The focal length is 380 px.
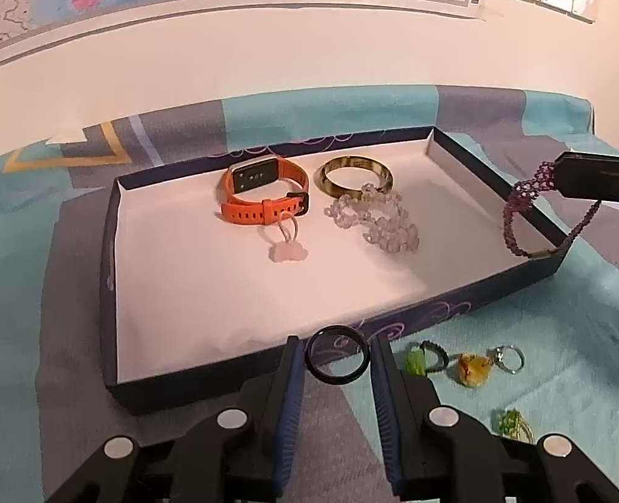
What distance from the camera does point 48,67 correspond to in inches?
10.43

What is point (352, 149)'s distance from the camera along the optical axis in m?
0.33

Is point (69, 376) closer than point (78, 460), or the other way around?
point (78, 460)

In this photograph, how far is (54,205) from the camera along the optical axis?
29.1 cm

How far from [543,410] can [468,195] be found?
7.99 inches

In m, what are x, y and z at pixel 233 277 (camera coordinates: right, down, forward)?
(-0.048, 0.016, 0.234)

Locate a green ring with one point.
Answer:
(421, 358)

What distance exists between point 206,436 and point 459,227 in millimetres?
253

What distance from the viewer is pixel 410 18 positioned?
356mm

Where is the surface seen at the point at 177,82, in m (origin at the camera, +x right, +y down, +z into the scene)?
(-0.131, -0.164, 0.328)

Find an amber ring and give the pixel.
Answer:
(474,366)

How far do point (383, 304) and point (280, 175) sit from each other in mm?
147

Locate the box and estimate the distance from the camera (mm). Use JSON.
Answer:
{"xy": [112, 248], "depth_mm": 223}

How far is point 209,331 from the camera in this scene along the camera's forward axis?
203mm

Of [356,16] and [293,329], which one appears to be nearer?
[293,329]

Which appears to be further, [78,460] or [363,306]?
[363,306]

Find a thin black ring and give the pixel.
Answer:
[337,353]

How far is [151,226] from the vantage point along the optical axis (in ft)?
0.88

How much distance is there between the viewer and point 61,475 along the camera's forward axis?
132mm

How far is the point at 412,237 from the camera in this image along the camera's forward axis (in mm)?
260

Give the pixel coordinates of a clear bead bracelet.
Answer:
(375,224)

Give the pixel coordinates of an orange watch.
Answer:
(262, 197)

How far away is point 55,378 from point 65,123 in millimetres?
260
